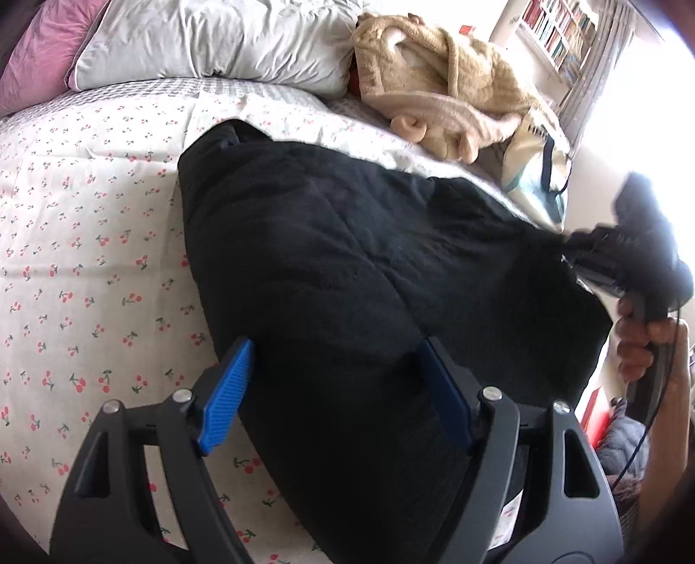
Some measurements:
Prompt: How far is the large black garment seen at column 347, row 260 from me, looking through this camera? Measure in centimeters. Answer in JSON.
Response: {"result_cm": 14.4}

